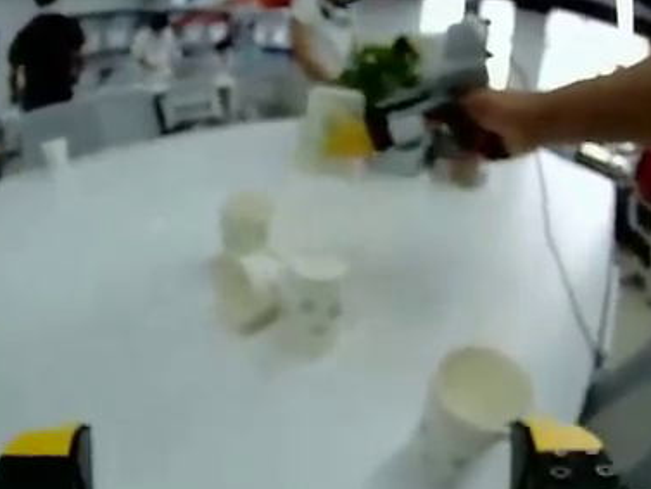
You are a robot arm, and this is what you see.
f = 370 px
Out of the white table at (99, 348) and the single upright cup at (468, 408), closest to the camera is the single upright cup.
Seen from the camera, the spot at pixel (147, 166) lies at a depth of 86.0 centimeters.
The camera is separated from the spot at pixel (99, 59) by 423.1 centimeters.
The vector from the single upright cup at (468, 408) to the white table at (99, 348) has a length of 35.7 centimeters.
